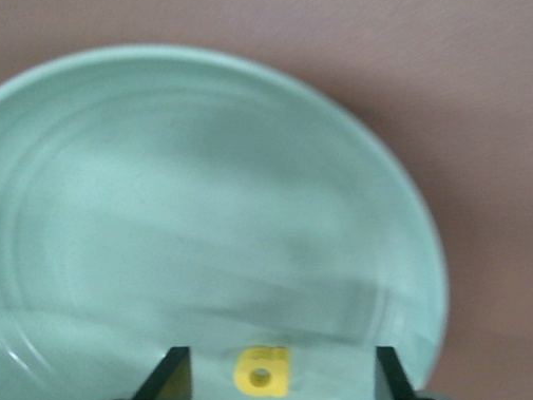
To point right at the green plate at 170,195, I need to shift 4.4 cm left and 6.7 cm up.
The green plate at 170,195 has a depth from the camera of 16.1 cm.
